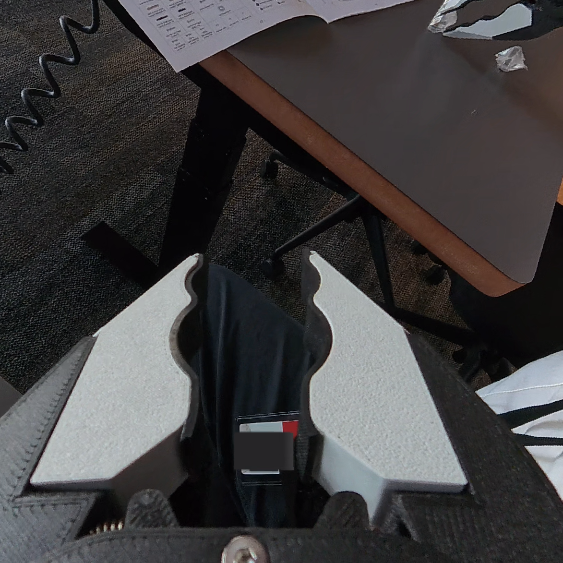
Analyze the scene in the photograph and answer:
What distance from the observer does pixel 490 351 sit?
1.107m

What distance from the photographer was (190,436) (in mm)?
70

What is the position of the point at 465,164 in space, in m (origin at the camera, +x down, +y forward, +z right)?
(-0.118, 0.418, 0.189)

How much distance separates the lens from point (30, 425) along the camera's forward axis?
0.225ft

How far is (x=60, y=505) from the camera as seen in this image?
0.057 metres

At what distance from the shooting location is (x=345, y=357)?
0.288 ft

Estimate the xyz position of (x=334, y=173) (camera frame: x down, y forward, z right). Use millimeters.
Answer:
(-102, 382, 50)

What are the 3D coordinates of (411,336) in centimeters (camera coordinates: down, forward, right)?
(1.4, 9.5, 3.1)

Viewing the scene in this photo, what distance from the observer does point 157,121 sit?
130.2 centimetres

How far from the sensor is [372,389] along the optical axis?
0.262ft

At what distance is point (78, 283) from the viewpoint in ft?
3.184

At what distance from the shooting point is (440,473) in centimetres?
6.5
